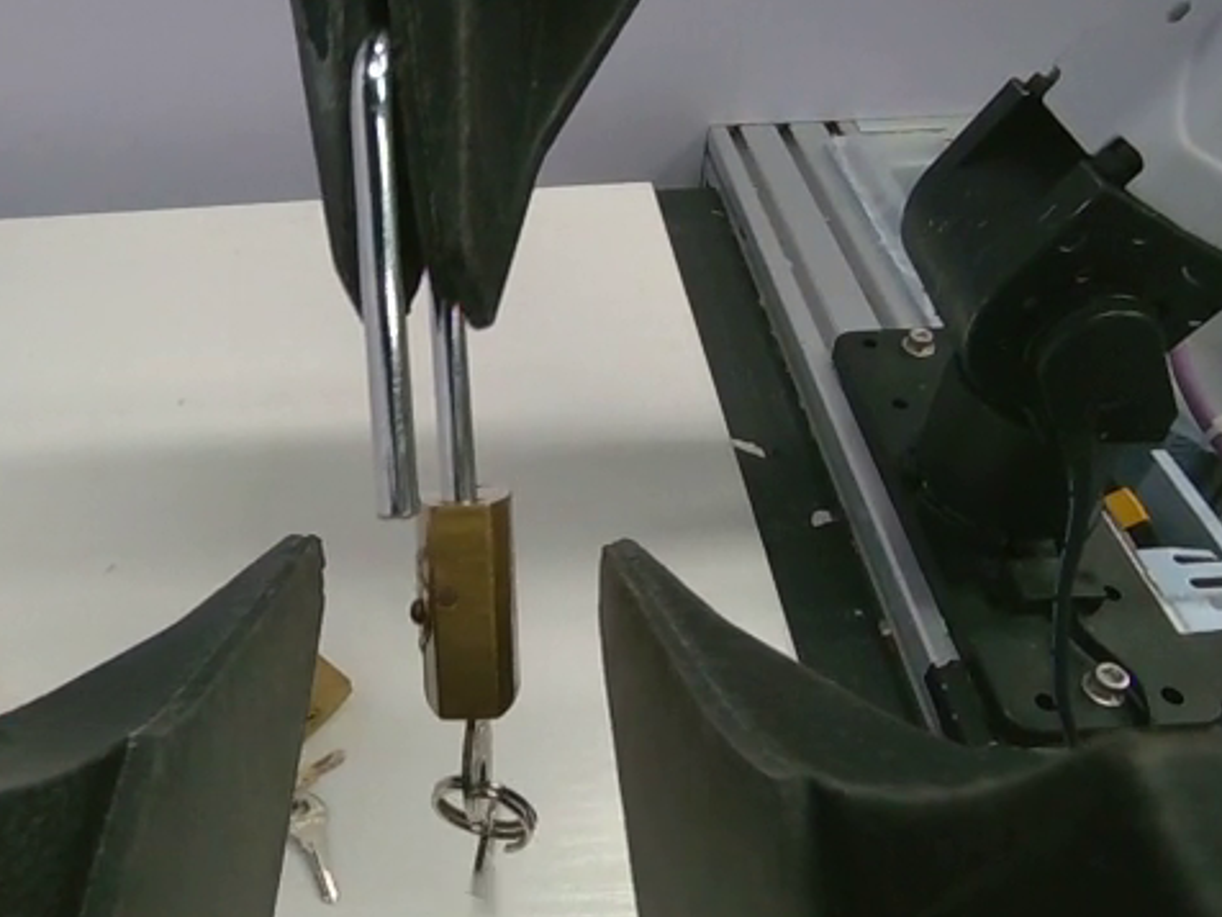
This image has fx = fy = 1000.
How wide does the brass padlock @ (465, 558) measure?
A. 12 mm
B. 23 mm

A. 12 mm

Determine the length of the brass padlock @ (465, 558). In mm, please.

26 mm

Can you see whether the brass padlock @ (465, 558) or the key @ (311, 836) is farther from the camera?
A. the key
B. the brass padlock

A. the key

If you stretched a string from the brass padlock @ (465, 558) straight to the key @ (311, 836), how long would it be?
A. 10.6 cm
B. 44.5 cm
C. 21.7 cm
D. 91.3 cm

C. 21.7 cm

